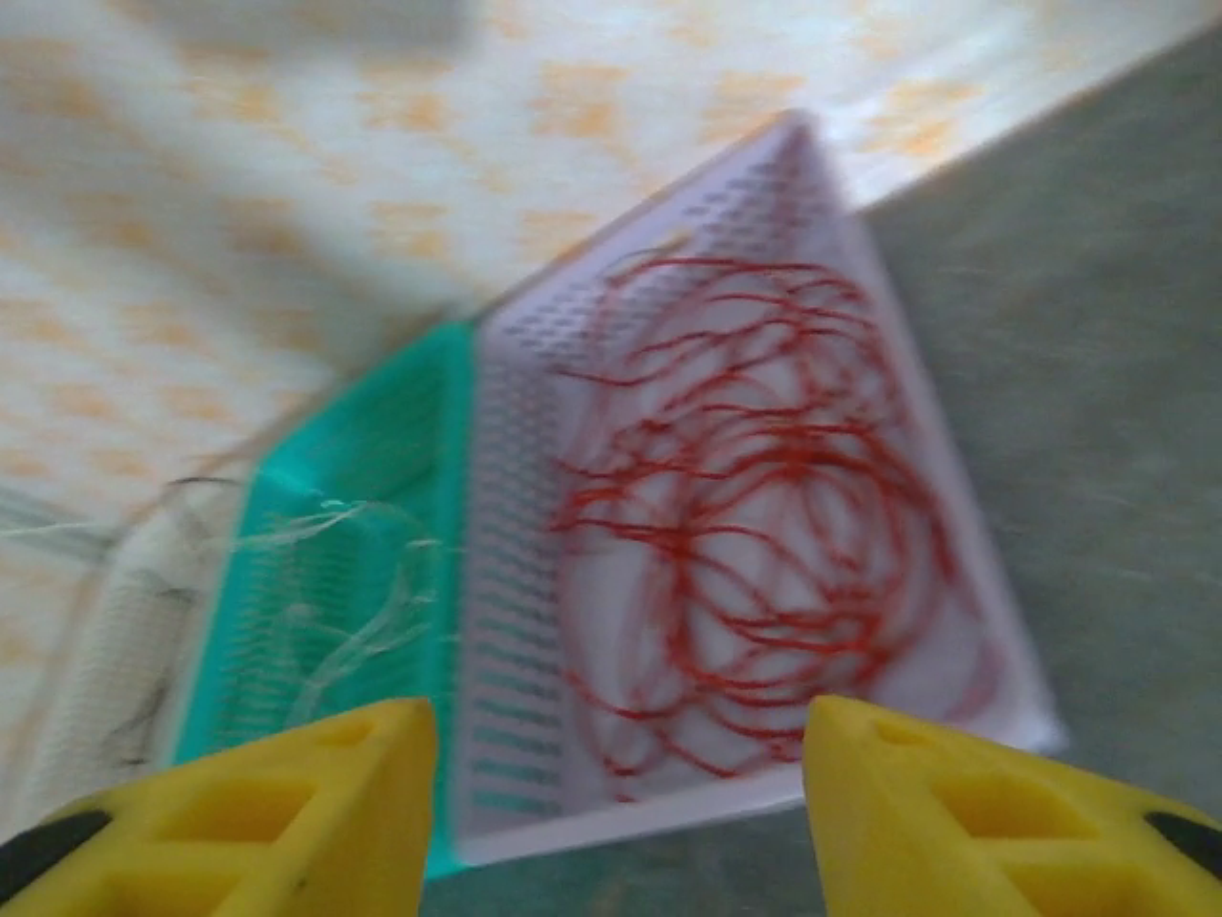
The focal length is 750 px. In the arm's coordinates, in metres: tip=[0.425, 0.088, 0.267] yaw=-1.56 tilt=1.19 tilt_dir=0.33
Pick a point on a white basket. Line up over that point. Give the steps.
White basket: at (527, 788)
Where the gripper would land: (1074, 890)
Gap right in the picture ≈ -0.225 m
Gap up in the picture ≈ 0.055 m
Picture right, in the arm's axes = (cos(yaw), sin(yaw)) = (cos(-1.56), sin(-1.56)) = (0.011, -1.000)
Picture up, in the arm's axes = (-sin(yaw), cos(yaw)) = (1.000, 0.011)
Move = gap right × picture right + gap up × picture up = -0.225 × (0.011, -1.000) + 0.055 × (1.000, 0.011) = (0.053, 0.226) m
New position = tip + move = (0.425, 0.088) + (0.053, 0.226) = (0.478, 0.314) m
Length of the move = √(0.053² + 0.226²) = 0.232 m
Lined up already (within 0.02 m)? 0.232 ≥ 0.02, so no
